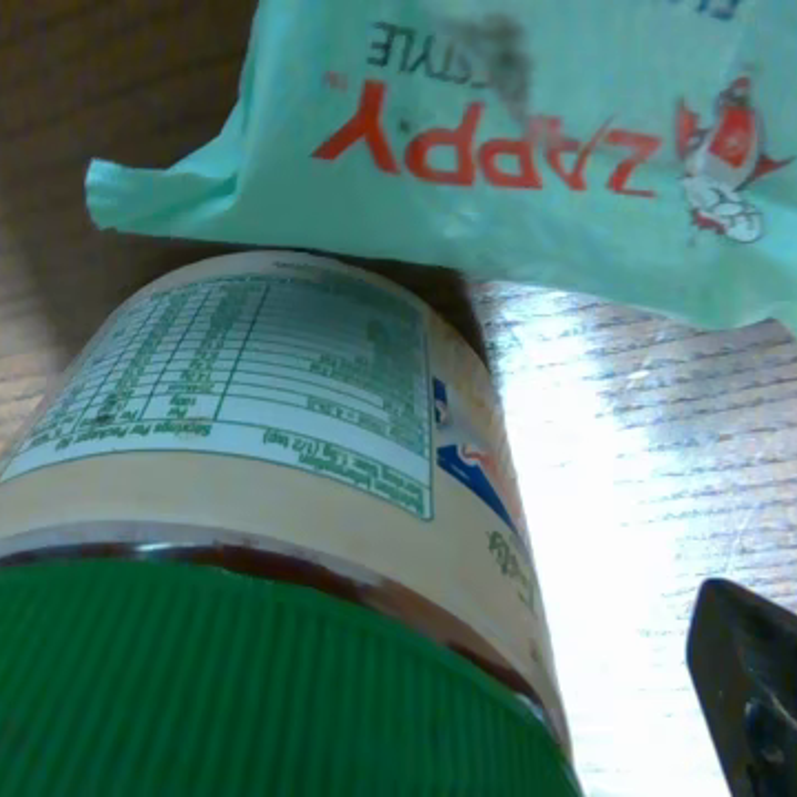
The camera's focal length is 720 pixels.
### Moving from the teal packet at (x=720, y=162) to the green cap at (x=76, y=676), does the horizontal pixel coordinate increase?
No

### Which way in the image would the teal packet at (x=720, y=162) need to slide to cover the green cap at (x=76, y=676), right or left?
Left

